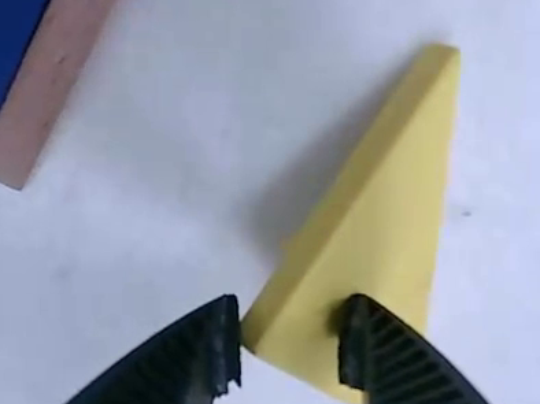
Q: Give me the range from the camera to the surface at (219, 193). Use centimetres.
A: 13.5
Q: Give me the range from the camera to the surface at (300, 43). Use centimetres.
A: 12.2
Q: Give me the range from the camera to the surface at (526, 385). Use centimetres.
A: 15.3
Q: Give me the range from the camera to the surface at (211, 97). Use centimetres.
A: 12.7
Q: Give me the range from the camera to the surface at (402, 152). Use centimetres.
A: 12.2
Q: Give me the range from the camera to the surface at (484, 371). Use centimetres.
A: 15.2
